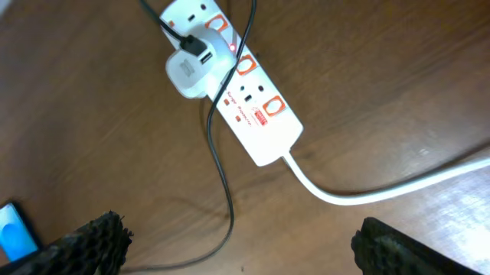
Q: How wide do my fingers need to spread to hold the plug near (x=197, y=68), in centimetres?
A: Approx. 6.9 centimeters
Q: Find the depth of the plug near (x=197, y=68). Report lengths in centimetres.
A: Approx. 24.4 centimeters
